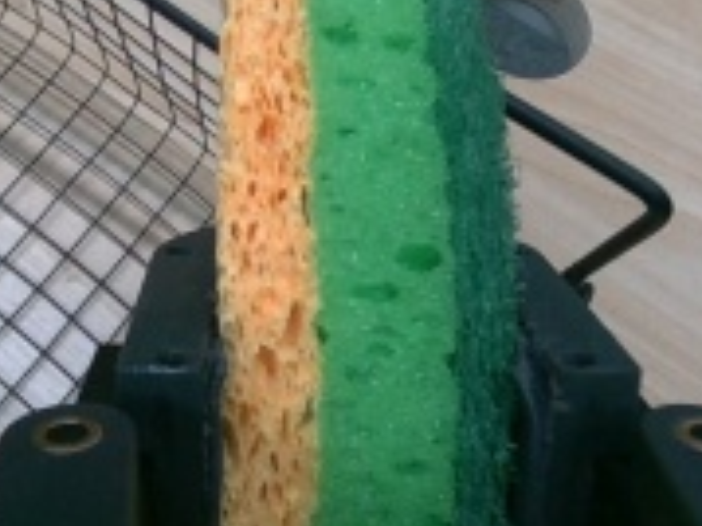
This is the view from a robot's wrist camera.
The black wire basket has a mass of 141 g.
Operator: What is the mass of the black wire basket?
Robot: The black wire basket has a mass of 141 g.
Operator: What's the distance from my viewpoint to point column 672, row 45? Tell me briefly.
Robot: The estimated depth of point column 672, row 45 from the camera is 30.8 centimeters.
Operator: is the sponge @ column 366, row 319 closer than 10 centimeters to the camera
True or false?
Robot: True.
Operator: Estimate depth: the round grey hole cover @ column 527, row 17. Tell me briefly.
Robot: The camera is separated from the round grey hole cover @ column 527, row 17 by 32.4 centimeters.
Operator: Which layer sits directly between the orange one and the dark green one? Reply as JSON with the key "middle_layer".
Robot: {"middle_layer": "bright green sponge"}
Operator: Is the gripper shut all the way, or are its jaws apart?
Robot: Its jaws are apart, with layered sponge material between them.
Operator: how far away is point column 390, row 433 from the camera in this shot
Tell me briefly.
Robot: From where the picture was taken, point column 390, row 433 is about 7.3 centimeters away.
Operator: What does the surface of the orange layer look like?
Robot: It is rough and porous, with lots of small holes.
